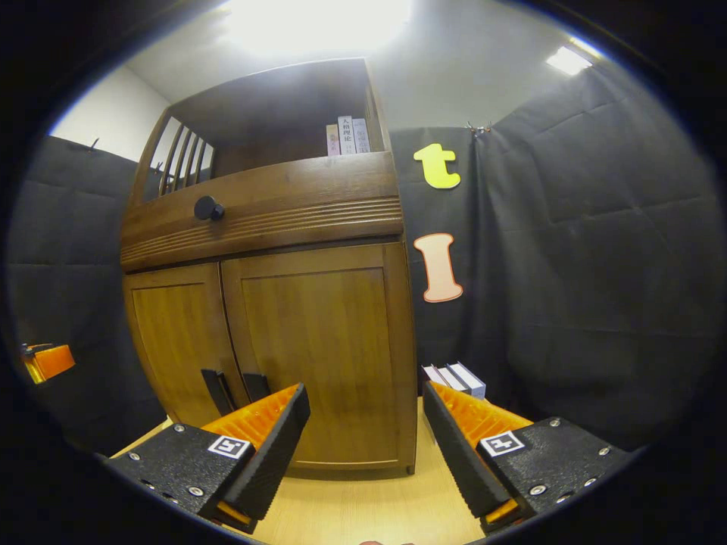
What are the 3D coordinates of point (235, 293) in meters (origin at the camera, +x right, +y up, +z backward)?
(-0.186, -0.033, -0.319)

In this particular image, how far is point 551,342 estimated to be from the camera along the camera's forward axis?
1.816 ft

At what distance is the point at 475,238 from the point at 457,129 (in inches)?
25.53

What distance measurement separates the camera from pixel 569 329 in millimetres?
496

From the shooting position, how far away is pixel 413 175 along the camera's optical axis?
3.119 ft

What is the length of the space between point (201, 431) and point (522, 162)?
1.033 meters

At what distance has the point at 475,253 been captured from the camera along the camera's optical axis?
91.8 centimetres

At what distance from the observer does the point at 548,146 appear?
1.696 feet

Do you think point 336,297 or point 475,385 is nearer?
point 336,297

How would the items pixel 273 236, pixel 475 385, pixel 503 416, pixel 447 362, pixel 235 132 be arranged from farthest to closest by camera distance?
pixel 447 362 > pixel 235 132 > pixel 475 385 > pixel 273 236 > pixel 503 416

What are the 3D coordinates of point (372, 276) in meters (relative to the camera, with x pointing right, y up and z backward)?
(0.011, -0.006, -0.316)

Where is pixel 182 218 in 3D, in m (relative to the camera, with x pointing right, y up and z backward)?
(-0.300, 0.104, -0.313)

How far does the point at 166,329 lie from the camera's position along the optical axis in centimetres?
32.2

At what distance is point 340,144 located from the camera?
0.524 metres

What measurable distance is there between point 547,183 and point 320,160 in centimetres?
71.2

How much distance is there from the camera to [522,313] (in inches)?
27.23

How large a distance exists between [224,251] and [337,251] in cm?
16.9

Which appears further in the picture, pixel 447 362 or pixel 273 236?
pixel 447 362

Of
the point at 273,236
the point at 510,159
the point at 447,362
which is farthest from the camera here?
the point at 447,362

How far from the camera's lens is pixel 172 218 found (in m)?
0.313

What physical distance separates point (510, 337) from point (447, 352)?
0.276 m

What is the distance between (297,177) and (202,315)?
0.280 m
